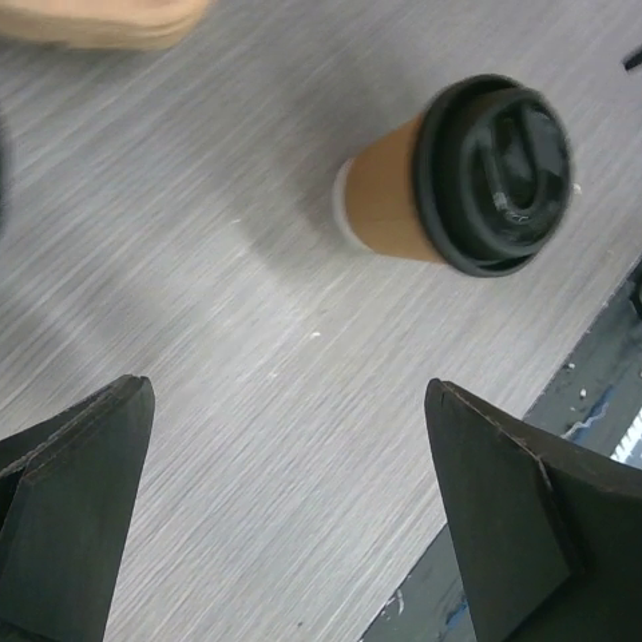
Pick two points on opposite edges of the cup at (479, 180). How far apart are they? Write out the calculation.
Physical span ≈ 10.1 cm
Endpoints: (381, 254), (559, 122)
Span in pixels = √((559 − 381)² + (254 − 122)²) = 222 px
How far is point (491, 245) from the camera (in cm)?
21.9
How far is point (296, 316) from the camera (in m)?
0.296
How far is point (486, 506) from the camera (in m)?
0.103
